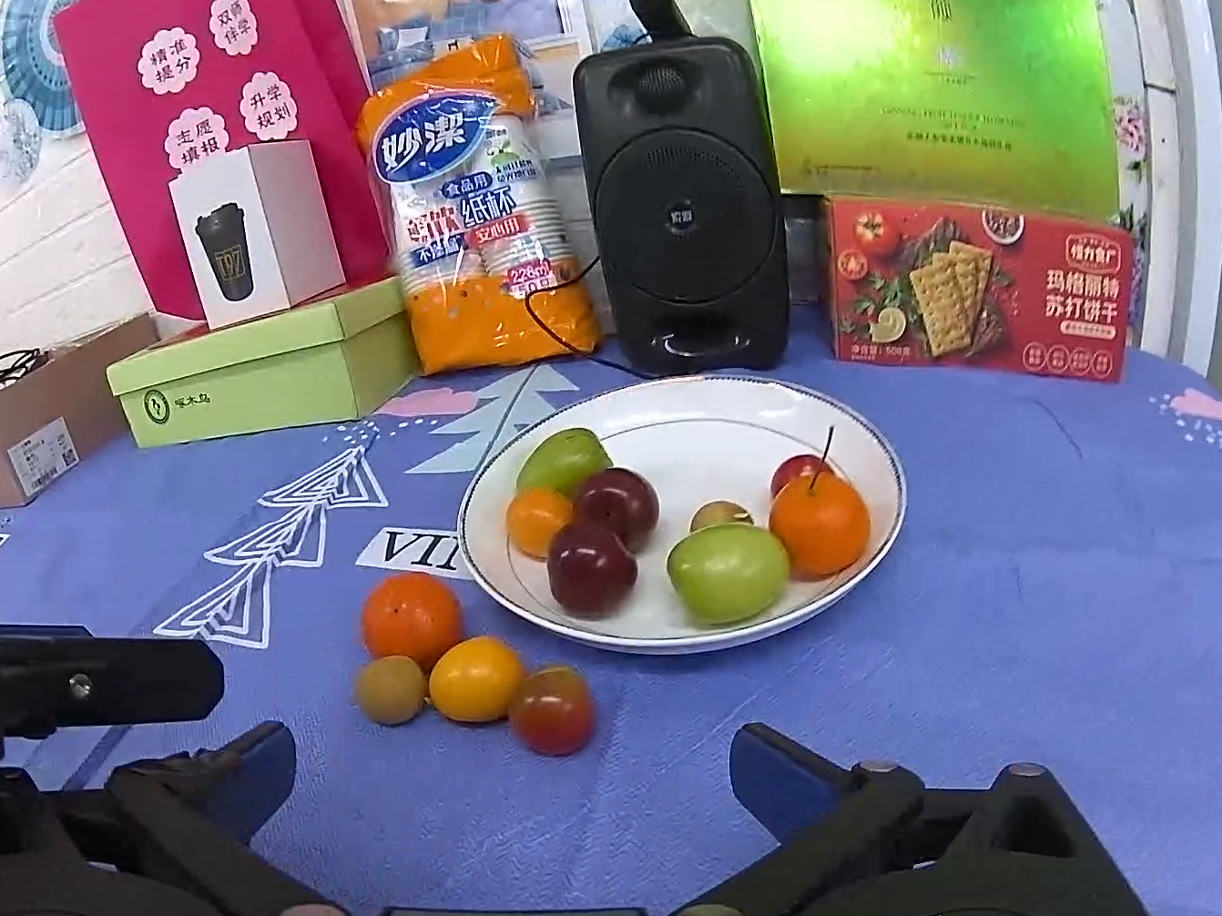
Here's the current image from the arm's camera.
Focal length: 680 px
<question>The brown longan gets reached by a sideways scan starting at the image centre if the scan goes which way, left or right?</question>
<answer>Left</answer>
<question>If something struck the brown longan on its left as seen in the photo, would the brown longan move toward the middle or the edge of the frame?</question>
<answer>The middle</answer>
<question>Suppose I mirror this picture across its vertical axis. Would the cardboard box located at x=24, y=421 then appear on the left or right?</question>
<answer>Right</answer>
